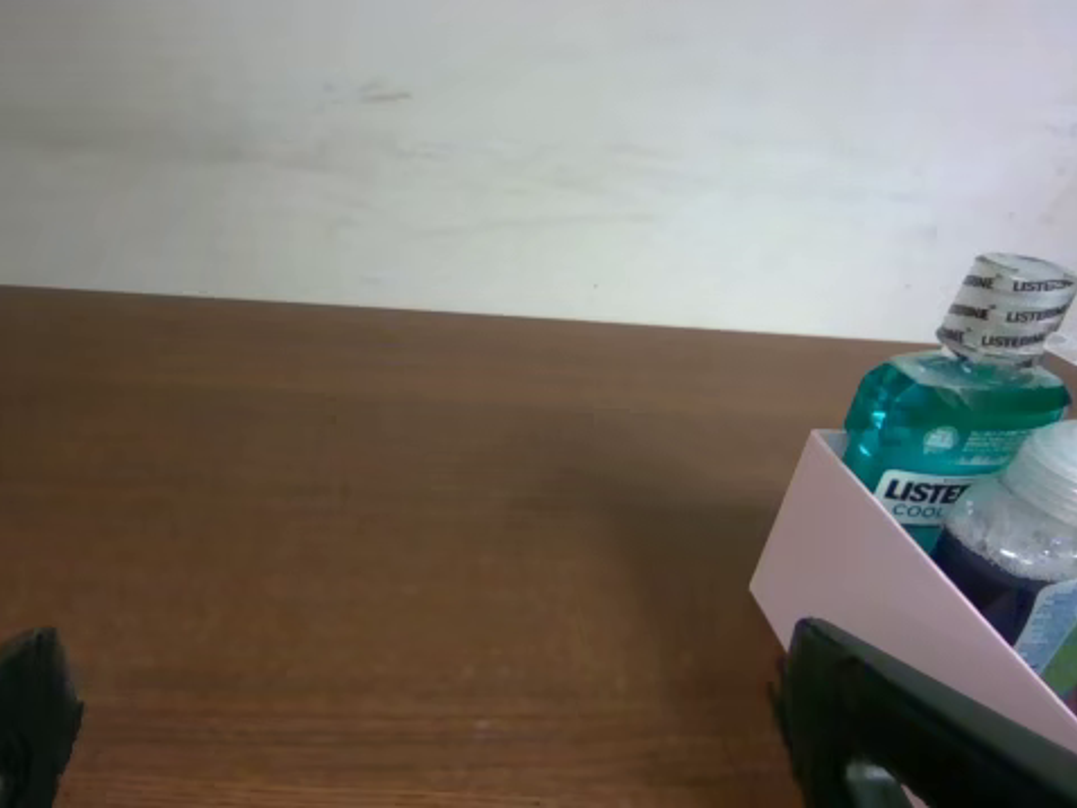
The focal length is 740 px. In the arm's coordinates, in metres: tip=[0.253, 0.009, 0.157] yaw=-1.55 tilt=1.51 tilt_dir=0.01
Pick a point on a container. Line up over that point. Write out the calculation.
Container: at (883, 576)
Where the gripper would land: below the picture
Offset right in the picture ≈ 0.180 m
Offset up in the picture ≈ 0.141 m
Picture right, in the arm's axes = (cos(yaw), sin(yaw)) = (cos(-1.55), sin(-1.55)) = (0.021, -1.000)
Picture up, in the arm's axes = (-sin(yaw), cos(yaw)) = (1.000, 0.021)
Move = offset right * picture right + offset up * picture up = 0.180 * (0.021, -1.000) + 0.141 * (1.000, 0.021) = (0.145, -0.177) m
Target = tip + move = (0.253, 0.009) + (0.145, -0.177) = (0.398, -0.168) m
Distance to move = sqrt(0.145^2 + (-0.177)^2) = 0.229 m
Already lined up (within 0.02 m)? 0.229 >= 0.02, so no
